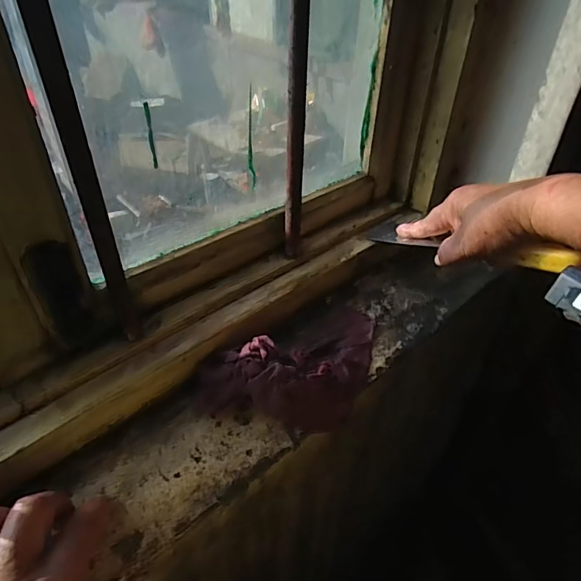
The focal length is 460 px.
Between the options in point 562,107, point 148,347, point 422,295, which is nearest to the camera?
point 148,347

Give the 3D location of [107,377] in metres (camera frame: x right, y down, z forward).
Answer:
(-0.138, 0.066, 0.345)

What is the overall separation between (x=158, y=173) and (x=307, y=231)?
171mm

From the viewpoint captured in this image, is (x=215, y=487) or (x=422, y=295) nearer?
(x=215, y=487)

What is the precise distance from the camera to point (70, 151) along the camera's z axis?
265mm

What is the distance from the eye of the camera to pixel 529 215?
343mm

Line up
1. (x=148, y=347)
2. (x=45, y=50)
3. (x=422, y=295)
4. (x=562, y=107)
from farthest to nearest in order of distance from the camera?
(x=422, y=295), (x=562, y=107), (x=148, y=347), (x=45, y=50)

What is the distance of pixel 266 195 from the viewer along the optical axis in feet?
1.448

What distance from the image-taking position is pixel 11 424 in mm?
309

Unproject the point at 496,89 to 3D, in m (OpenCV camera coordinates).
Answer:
(0.202, -0.197, 0.448)

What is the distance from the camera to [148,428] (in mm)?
356

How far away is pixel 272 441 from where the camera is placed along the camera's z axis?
13.87 inches

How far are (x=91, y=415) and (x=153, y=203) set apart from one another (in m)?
0.165

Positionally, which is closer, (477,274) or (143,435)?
(143,435)

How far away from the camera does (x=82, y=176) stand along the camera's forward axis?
27.6 centimetres

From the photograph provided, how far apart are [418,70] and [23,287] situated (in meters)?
0.408

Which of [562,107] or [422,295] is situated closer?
[562,107]

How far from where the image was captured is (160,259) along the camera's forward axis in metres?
0.383

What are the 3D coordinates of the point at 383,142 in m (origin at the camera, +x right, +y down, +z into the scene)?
(0.101, -0.161, 0.495)

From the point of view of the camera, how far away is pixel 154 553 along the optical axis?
0.293 meters

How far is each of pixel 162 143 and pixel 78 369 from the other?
0.597ft

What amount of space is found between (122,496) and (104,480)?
1.9 centimetres

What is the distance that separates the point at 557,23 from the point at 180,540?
1.635 ft
